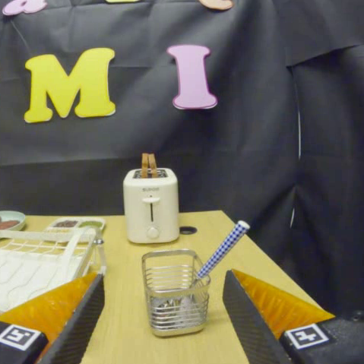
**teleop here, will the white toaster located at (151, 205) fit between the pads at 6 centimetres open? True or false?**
False.

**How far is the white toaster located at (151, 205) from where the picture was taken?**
It's 52.0 centimetres away.

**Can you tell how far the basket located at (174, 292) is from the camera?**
It's roughly 23.4 centimetres from the lens.

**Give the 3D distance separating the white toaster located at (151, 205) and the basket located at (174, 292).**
It's about 29.8 centimetres.

